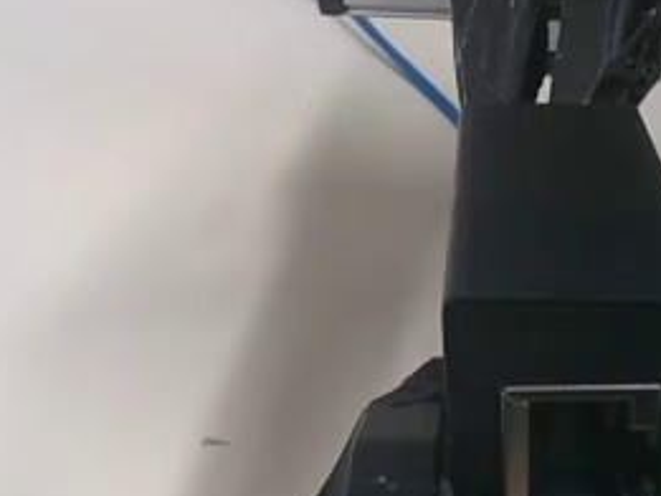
Depth reading at the spot at pixel (482, 216), in centimeters? Leave out the unit. 8.3
quick check: the spot at pixel (251, 125) or the spot at pixel (606, 54) closer to cam? spot at pixel (606, 54)
How far into the scene is the spot at pixel (566, 363), counting from the camera, in centimeters? Leave out the unit. 6.9
From the camera, how far is the spot at pixel (340, 390), in centimeters? Leave out the unit. 25.6
From the camera's point of view, which is nearer: the spot at pixel (560, 451) or the spot at pixel (241, 353)? spot at pixel (560, 451)
